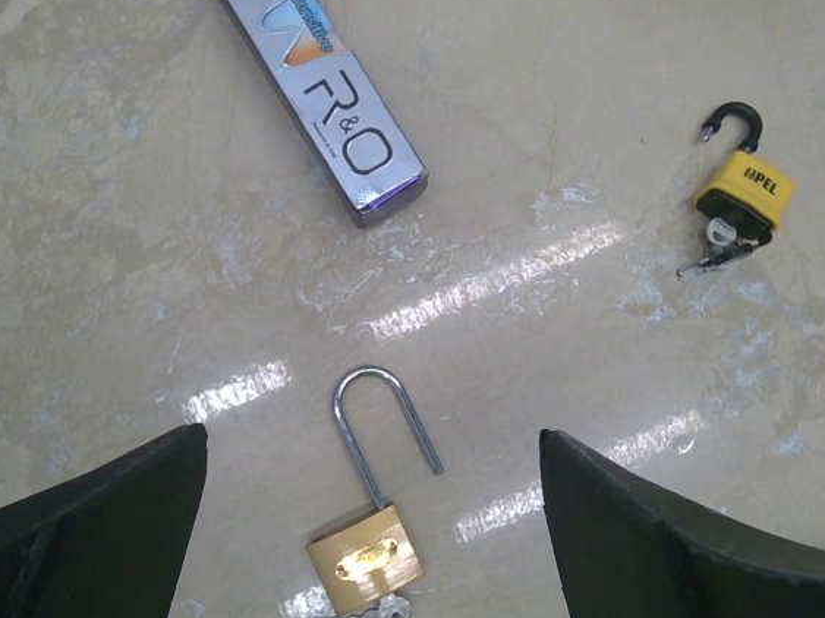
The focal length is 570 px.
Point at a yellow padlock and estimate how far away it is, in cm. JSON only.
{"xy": [746, 195], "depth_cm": 34.4}
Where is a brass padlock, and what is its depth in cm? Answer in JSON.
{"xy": [365, 560], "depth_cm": 32.6}
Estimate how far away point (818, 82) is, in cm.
38.3
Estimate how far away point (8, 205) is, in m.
0.34
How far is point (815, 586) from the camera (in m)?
0.05
